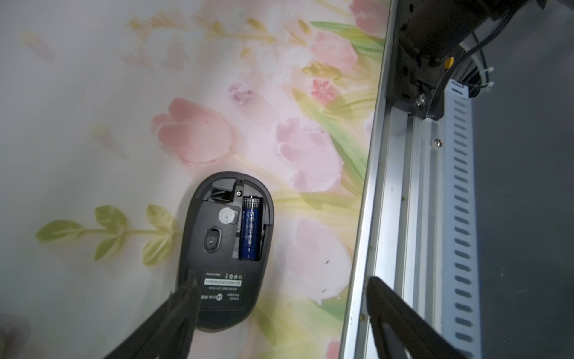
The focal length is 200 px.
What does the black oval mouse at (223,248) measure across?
0.057 m.

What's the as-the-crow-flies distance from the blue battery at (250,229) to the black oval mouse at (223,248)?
0.020 m.

